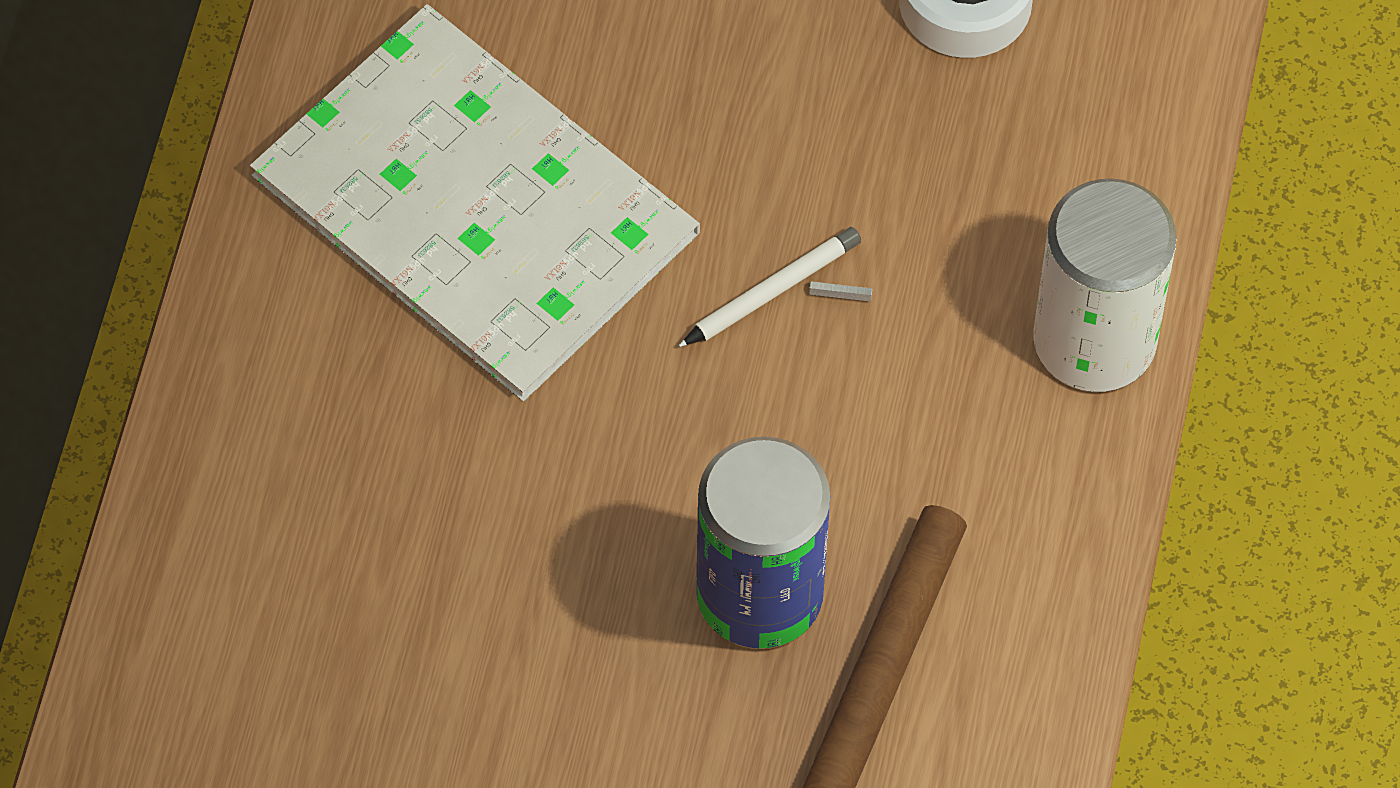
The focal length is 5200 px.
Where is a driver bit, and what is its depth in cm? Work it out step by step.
Pixel: (840, 291)
Opposite edges: (810, 287), (871, 294)
Span in pixels = √((871 - 810)² + (294 - 287)²) = 61 px
Physical span ≈ 3.3 cm
Depth = focal length × physical span / span in pixels = 5200 × 3.3 / 61 = 281.3 cm
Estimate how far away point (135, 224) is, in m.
3.520
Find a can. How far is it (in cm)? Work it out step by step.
Pixel: (762, 542)
Opposite edges: (697, 540), (826, 545)
Span in pixels = √((826 - 697)² + (545 - 540)²) = 129 px
Physical span ≈ 6.5 cm
Depth = focal length × physical span / span in pixels = 5200 × 6.5 / 129 = 262.0 cm
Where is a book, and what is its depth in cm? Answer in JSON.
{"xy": [475, 201], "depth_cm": 279.5}
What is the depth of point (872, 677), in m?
2.656
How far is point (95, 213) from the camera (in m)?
3.397
